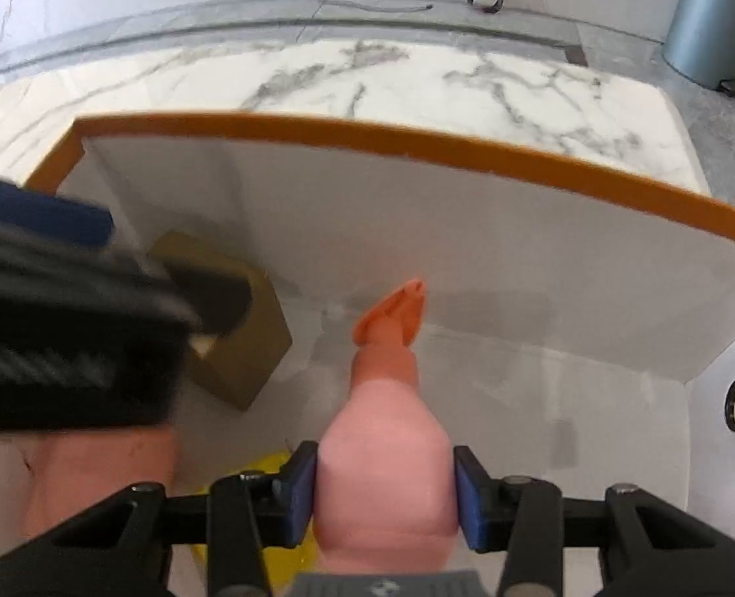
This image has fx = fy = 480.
real distance the spot at pixel (87, 484) to the spot at pixel (106, 174): 129 mm
the spot at pixel (87, 484) distance from lens: 155 mm
the spot at pixel (213, 6) compared to the spot at pixel (646, 138), nearer: the spot at pixel (646, 138)
nearer to lens (the spot at pixel (352, 398) / the spot at pixel (0, 170)): the spot at pixel (352, 398)
the spot at pixel (529, 543) z-depth: 66 mm
distance from camera to the spot at pixel (106, 174): 189 mm
d(the spot at pixel (213, 6), the spot at pixel (529, 543)): 1839 mm
